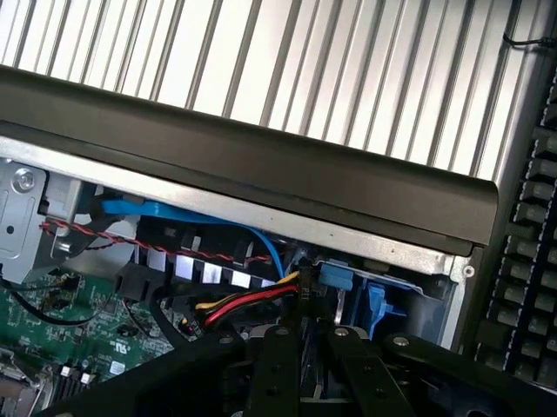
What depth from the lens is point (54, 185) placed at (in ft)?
0.811

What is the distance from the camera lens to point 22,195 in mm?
250

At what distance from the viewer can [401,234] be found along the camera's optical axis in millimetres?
154

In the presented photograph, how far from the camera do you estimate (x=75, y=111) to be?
172 millimetres

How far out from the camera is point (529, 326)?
0.891ft

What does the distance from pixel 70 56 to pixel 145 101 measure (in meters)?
0.267

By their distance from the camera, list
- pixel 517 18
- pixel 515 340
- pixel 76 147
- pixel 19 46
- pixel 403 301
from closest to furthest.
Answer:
pixel 76 147 → pixel 403 301 → pixel 515 340 → pixel 517 18 → pixel 19 46

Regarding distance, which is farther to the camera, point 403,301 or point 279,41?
point 279,41

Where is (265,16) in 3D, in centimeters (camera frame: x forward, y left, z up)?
(34.8, 1.4, 20.1)

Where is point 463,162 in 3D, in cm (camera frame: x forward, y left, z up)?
(32.0, -17.4, 4.7)

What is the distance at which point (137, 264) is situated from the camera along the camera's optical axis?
0.805ft

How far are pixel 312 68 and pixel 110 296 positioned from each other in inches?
11.52

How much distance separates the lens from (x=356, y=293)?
20.6 cm

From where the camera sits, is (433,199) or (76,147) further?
(76,147)

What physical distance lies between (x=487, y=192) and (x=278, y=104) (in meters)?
0.233

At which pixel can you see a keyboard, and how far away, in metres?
(531, 261), 0.277 metres

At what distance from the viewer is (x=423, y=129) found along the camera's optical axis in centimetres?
32.6

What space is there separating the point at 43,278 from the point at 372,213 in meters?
0.336
